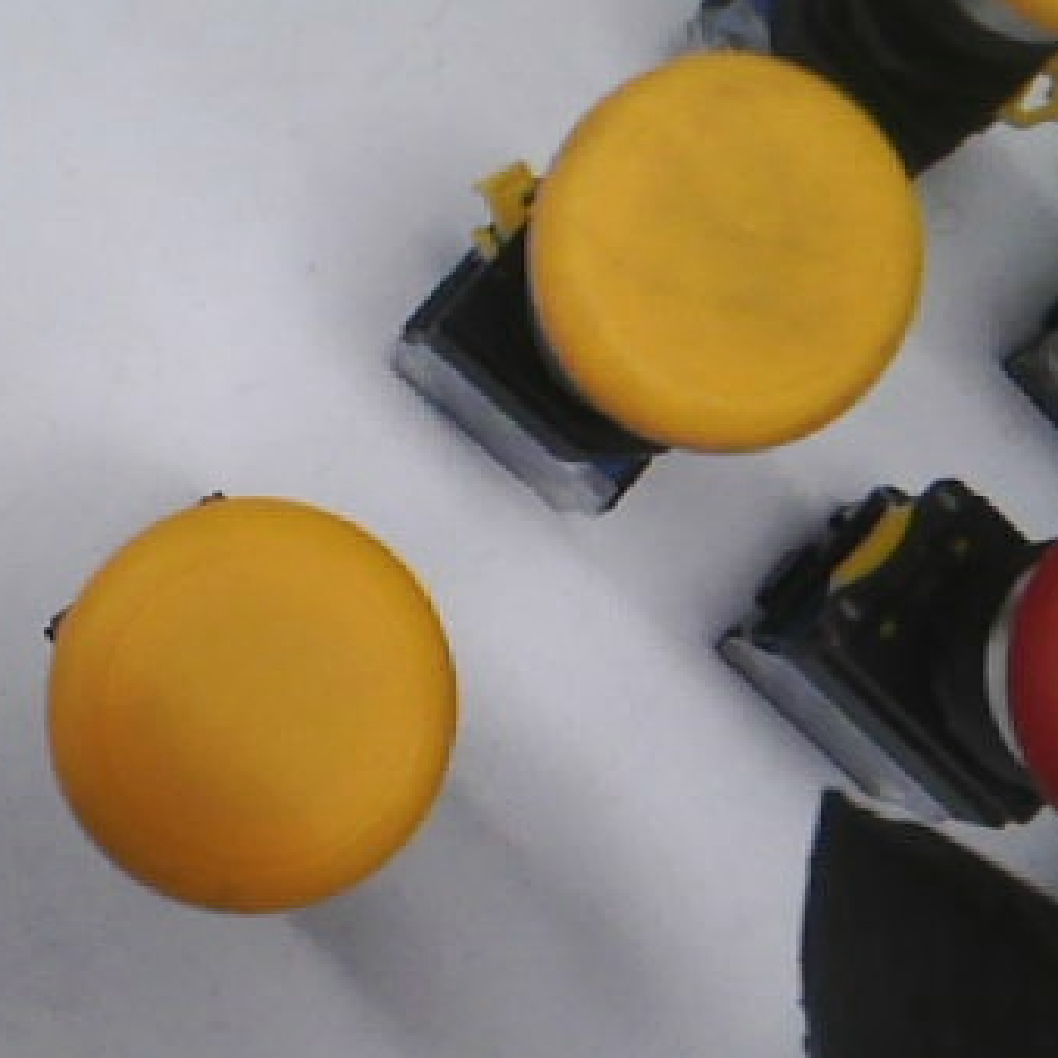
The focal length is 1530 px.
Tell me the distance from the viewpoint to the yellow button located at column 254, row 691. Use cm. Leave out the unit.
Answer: 13.9
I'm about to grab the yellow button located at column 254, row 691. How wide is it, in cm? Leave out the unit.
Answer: 3.7
